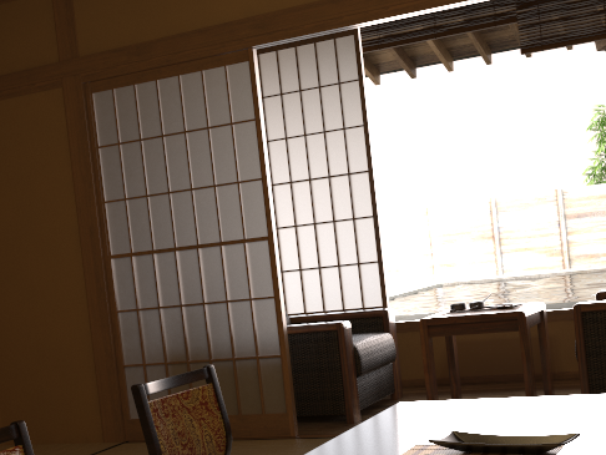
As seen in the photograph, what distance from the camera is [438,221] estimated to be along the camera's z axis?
13166 mm

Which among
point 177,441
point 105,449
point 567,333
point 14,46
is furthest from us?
point 567,333

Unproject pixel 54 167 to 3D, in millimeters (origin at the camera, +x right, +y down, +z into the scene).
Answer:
(-1351, -328, 5945)

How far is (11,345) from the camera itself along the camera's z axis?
6.09 metres

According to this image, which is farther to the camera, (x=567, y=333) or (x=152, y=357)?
(x=152, y=357)

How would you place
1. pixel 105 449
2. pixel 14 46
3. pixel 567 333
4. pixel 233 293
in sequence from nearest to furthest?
pixel 105 449, pixel 14 46, pixel 567 333, pixel 233 293

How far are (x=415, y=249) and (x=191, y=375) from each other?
9.55 metres

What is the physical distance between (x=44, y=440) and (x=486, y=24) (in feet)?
11.7

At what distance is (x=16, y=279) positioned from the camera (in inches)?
239

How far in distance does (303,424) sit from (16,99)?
7.77ft

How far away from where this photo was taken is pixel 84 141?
5859 mm

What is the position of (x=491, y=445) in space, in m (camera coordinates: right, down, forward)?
(0.47, 0.55, 2.80)

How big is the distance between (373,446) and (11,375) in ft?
11.6

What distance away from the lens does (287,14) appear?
17.7 ft

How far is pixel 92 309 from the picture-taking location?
5864 mm

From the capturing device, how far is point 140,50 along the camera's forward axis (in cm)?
571

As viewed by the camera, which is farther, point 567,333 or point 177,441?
point 567,333

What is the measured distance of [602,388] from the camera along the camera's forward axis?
5.25m

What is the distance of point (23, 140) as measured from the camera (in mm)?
6017

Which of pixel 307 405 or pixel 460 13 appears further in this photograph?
pixel 460 13

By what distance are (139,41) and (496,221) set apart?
7835mm

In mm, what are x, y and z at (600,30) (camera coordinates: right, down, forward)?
(1681, -1115, 6617)

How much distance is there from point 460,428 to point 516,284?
7831mm
